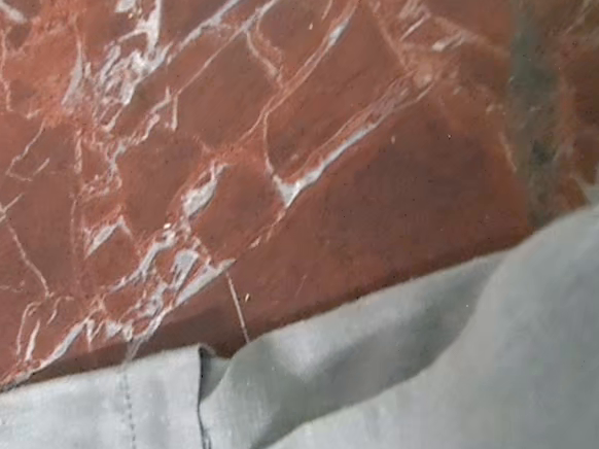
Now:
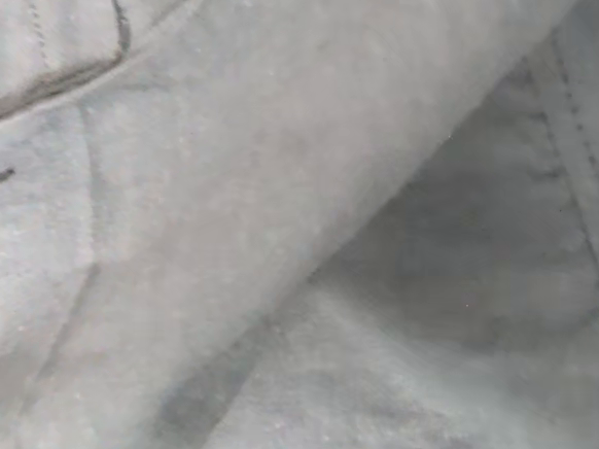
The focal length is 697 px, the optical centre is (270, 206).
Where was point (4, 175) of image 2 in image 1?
out of view
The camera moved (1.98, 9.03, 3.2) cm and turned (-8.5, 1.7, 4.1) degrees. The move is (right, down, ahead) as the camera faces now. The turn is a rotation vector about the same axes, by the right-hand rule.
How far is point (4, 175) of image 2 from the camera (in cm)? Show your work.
Same point in image 1: out of view, so can't triangulate
Depth by eye ~ 18.3 cm
